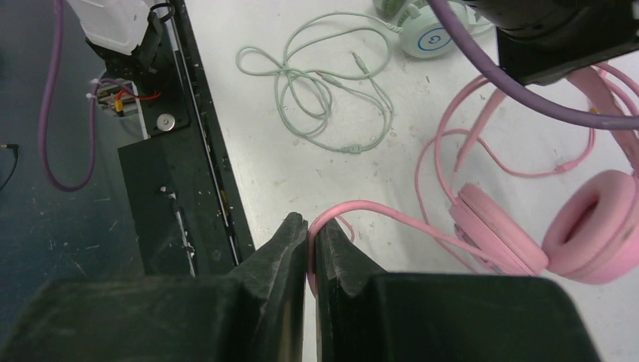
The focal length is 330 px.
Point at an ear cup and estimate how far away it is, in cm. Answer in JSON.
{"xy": [591, 240], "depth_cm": 26.8}
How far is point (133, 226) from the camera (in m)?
0.50
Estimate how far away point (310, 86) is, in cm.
53.7
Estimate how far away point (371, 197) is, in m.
0.51
